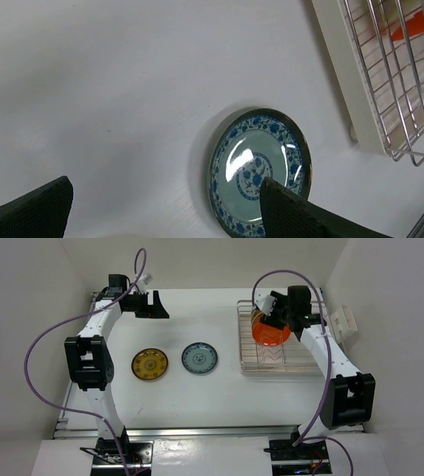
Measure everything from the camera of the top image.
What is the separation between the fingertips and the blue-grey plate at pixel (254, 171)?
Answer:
23.3cm.
